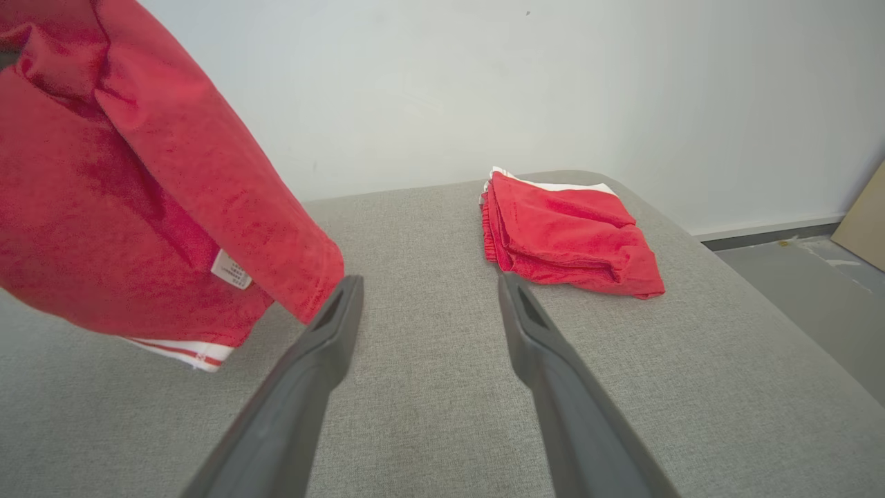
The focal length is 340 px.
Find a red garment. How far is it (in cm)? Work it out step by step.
Location: (563, 236)
Opposite edges: (483, 220), (646, 245)
Span in the image = sqrt((646 - 483)^2 + (245 - 220)^2) = 165 px
Real span ≈ 15.1 cm
Depth = focal length * real span / span in the image = 340 * 15.1 / 165 = 31.1 cm
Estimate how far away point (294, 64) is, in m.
0.520
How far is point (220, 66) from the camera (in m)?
0.508
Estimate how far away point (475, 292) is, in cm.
30.3
